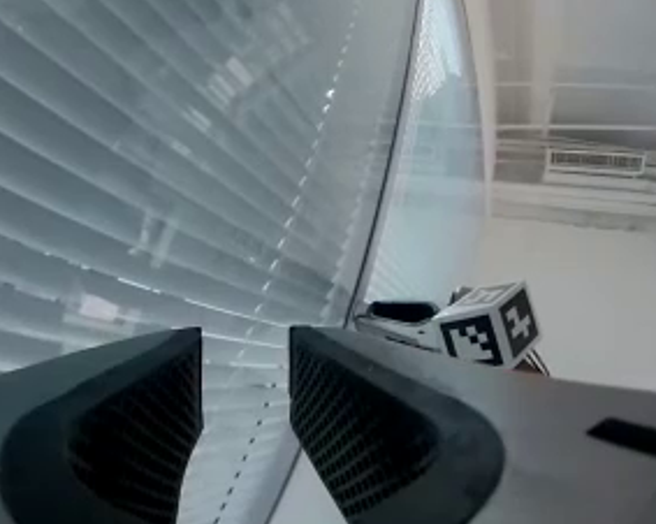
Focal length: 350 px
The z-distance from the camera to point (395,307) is 49 cm.
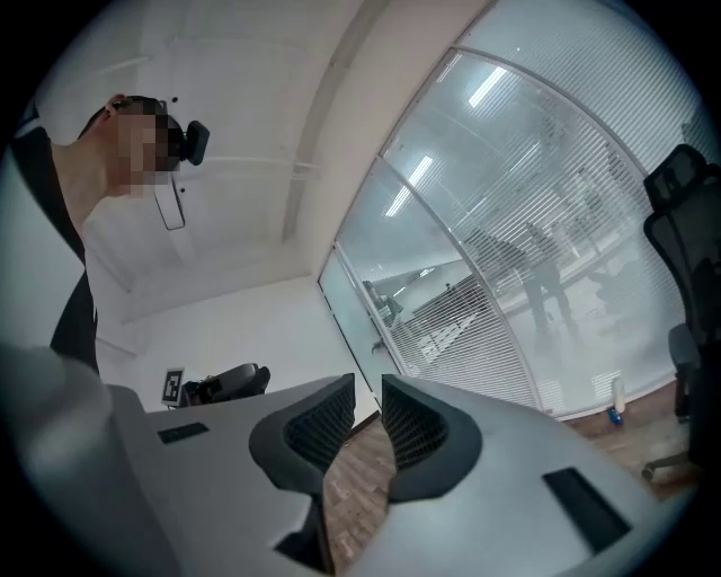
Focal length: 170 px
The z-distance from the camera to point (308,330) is 215 cm.
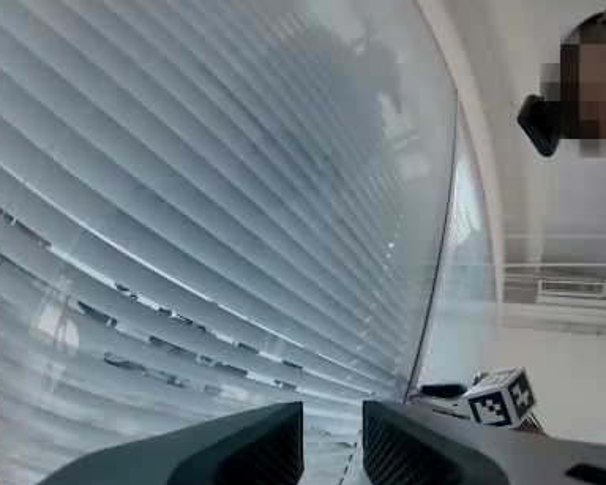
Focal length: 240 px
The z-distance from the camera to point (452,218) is 58 cm.
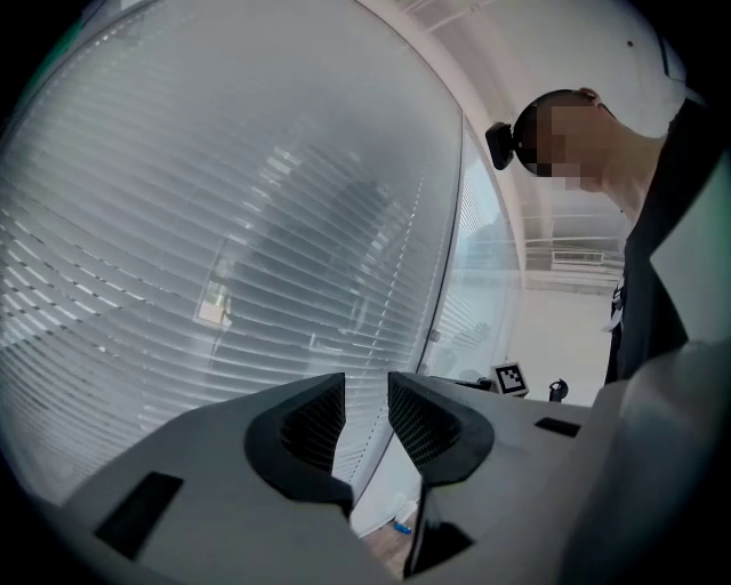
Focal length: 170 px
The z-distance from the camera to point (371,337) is 35 cm.
